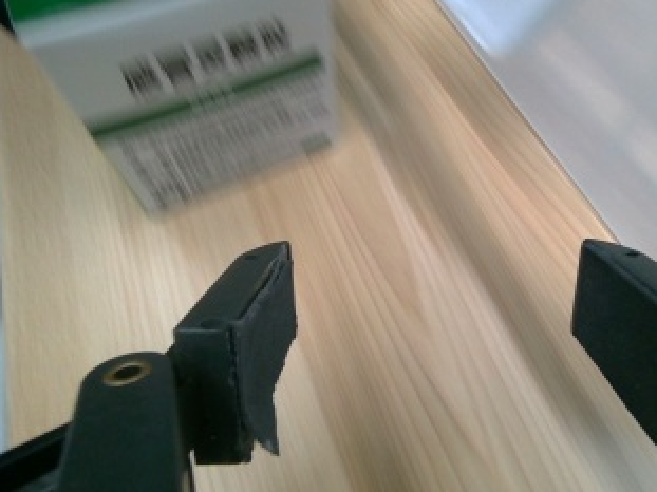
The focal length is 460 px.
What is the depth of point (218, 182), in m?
0.173
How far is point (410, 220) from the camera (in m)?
0.172
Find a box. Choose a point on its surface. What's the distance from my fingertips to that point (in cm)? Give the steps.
Where the fingertips would meet: pixel (432, 265), depth ≈ 11.2 cm
Box: pixel (191, 68), depth ≈ 13.5 cm
Forward = object depth - fingertip depth = 13.5 - 11.2 = 2.3 cm
Right of the fingertips ≈ -6.9 cm
Down from the fingertips ≈ -5.7 cm
Distance = √(forward² + right² + down²) = √(2.3² + (-6.9)² + (-5.7)²) = 9.2 cm
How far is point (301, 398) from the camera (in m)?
0.138
